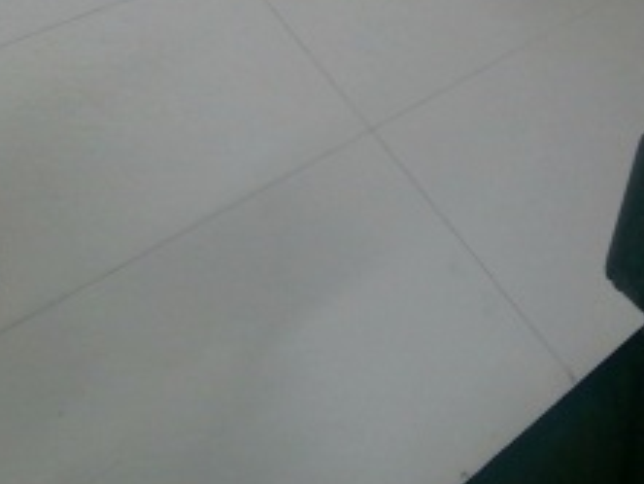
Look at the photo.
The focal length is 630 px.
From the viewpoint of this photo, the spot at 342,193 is 22cm away.
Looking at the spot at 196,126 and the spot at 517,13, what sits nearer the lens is the spot at 196,126.
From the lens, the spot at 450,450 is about 19cm away.
